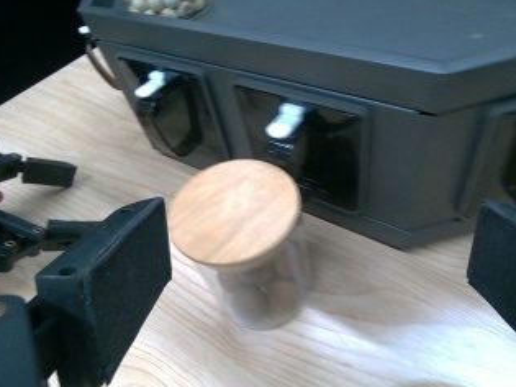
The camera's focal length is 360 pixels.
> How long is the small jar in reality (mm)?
About 98 mm
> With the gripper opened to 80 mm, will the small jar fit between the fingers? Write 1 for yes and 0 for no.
1
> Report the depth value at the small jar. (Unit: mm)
About 165 mm
